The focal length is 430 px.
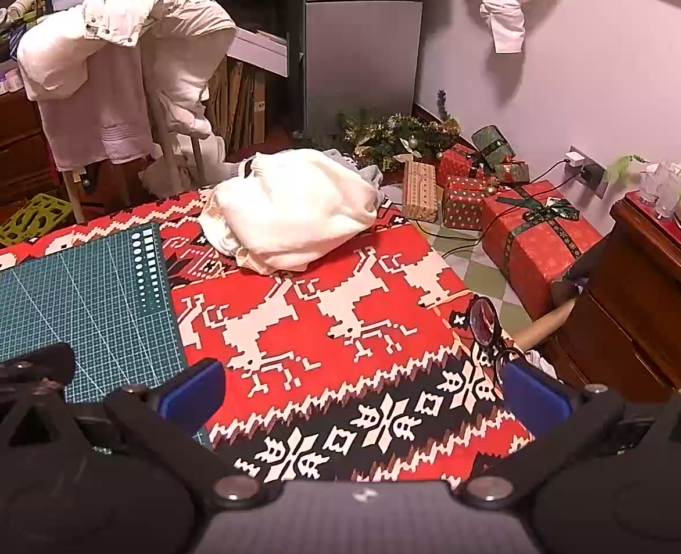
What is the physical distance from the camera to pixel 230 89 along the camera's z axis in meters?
1.553

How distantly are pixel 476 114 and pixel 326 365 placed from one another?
145.9 cm

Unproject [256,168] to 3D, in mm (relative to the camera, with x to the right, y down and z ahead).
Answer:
(-104, -132, 512)

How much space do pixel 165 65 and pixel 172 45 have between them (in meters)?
0.054

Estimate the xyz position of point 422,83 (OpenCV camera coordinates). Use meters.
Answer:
(0.371, -0.894, 1.833)

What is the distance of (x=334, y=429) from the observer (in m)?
0.386

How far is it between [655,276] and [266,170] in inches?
27.49

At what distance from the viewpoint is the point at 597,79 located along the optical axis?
0.987 metres

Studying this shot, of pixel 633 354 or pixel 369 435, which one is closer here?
pixel 369 435

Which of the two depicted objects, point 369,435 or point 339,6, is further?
point 339,6

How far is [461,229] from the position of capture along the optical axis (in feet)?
4.522

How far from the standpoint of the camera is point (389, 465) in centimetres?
36.0

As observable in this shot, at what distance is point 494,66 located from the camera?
4.510 ft

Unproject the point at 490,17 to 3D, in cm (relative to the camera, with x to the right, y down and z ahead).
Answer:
(46.4, -81.1, 111.8)

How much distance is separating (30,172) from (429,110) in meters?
1.834

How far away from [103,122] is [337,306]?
79.5 cm

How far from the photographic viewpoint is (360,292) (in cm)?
51.1

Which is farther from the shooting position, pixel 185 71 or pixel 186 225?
pixel 185 71

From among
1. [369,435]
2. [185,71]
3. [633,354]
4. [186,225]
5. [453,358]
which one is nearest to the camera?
[369,435]

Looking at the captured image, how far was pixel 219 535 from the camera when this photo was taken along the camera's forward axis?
4.7 cm

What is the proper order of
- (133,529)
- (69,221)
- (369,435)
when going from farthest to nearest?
(69,221), (369,435), (133,529)

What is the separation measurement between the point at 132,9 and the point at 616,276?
1.116m

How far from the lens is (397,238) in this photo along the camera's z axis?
22.90 inches
